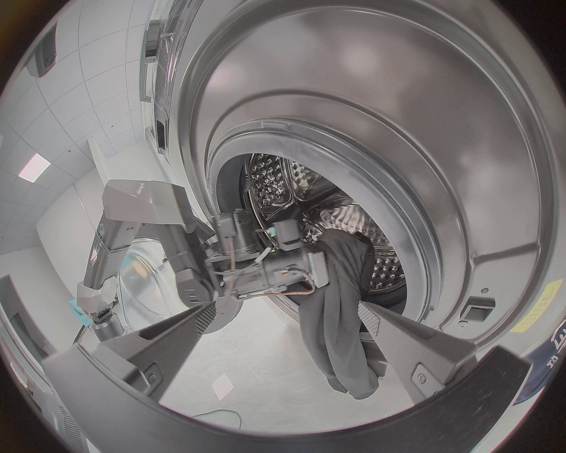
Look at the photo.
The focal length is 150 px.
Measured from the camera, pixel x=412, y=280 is 8.7 cm away.
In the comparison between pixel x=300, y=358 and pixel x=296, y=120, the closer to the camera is pixel x=296, y=120.
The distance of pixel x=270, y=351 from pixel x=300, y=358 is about 13.0 cm.
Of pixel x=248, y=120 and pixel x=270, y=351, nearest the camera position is pixel x=248, y=120.
